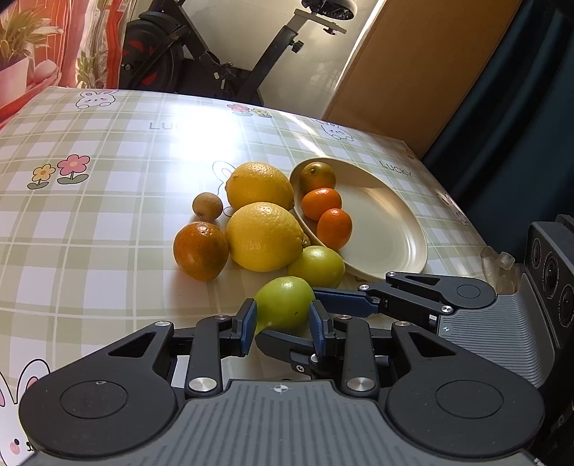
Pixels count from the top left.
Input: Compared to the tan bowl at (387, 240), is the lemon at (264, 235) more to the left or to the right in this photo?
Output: Left
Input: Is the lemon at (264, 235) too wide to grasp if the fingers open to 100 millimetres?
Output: No
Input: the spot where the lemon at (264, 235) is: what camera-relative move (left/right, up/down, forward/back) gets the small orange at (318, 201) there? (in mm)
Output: Left 49 millimetres, down 37 millimetres, back 79 millimetres
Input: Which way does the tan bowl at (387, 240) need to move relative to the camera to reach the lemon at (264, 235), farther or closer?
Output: Closer
